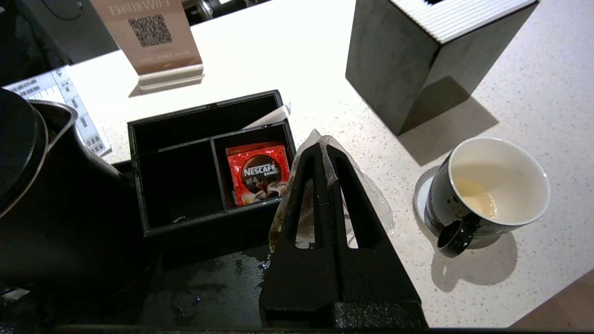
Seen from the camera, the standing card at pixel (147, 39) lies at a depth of 413 millimeters.
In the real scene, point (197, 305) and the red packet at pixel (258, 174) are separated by 153 millimeters, point to point.
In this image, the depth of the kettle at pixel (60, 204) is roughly 209 millimeters.
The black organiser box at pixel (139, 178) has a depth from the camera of 302 millimeters.
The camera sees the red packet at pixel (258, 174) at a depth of 337 millimeters.
